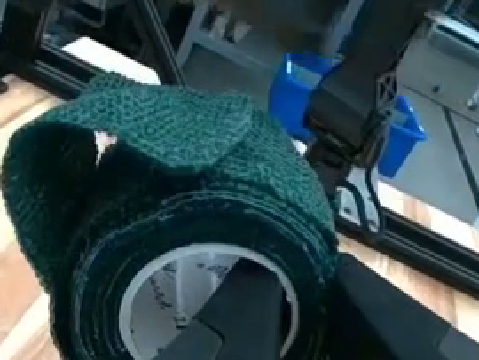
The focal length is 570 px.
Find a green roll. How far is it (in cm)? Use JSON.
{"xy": [142, 211], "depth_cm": 8.8}
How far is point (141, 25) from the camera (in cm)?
57.7
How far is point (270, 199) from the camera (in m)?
0.089
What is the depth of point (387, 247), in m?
0.632
